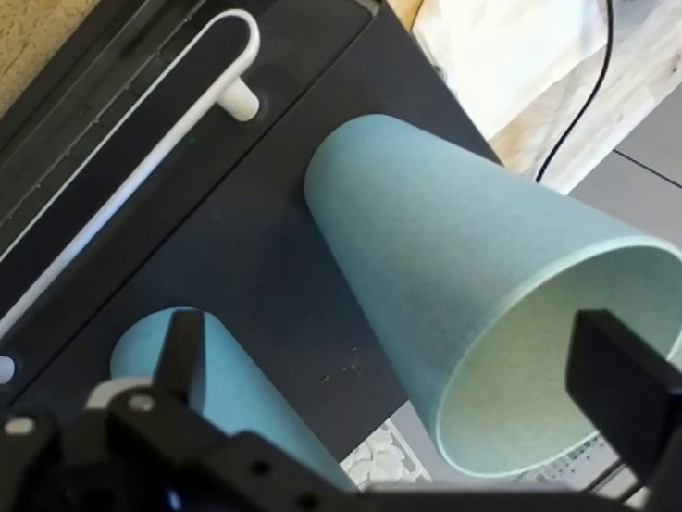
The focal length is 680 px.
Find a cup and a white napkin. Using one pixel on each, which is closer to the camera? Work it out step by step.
Cup: at (474, 255), depth ≈ 18.7 cm
White napkin: at (506, 23), depth ≈ 52.8 cm
Compare the depths: 18.7 < 52.8
Closer to the camera: cup
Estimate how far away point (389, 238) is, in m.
0.218
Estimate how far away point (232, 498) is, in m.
0.086
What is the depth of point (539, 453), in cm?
22.4
